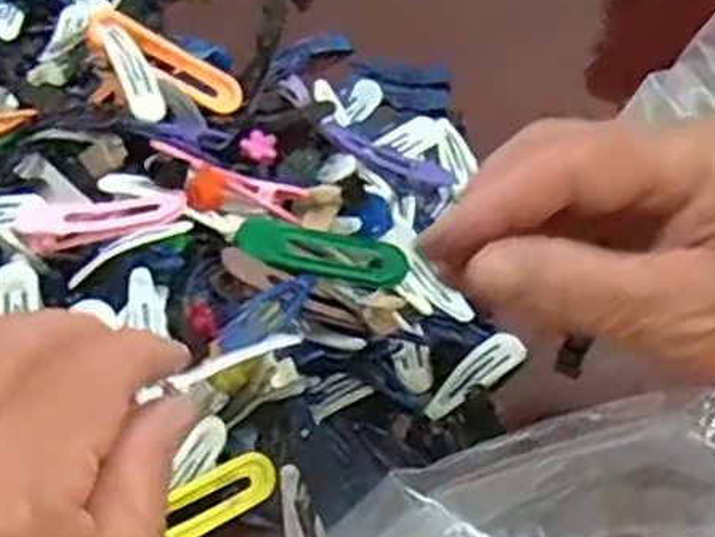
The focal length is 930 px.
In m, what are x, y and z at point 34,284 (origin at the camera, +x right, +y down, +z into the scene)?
(-0.103, 0.005, 0.302)

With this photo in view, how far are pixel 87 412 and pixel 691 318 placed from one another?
0.140 meters

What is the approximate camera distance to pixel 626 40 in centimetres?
59.6

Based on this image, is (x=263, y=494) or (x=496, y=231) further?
(x=263, y=494)

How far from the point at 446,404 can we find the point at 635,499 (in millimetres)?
93

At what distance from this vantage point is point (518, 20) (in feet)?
2.150

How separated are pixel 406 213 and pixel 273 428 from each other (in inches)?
4.13

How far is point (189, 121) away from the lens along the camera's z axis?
0.344 m

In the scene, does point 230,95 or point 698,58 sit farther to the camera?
point 698,58

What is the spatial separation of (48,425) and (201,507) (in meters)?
0.097

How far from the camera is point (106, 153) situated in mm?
329

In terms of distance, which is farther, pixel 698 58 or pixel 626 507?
pixel 698 58

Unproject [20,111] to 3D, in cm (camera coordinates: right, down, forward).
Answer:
(-12.6, -5.9, 35.9)

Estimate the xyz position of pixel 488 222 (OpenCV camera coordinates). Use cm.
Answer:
(3.4, -1.2, 23.8)

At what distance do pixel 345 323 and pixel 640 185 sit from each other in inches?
4.47

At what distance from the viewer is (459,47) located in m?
0.689

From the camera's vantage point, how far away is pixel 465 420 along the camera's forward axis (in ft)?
1.006

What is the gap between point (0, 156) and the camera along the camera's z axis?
343 mm

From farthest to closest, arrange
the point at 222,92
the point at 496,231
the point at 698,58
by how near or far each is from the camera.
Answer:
the point at 698,58 > the point at 222,92 > the point at 496,231

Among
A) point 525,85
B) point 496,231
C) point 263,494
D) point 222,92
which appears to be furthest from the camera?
point 525,85

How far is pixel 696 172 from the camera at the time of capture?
0.736 feet

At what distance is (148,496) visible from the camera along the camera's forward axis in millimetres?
219

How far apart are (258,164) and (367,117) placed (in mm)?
84
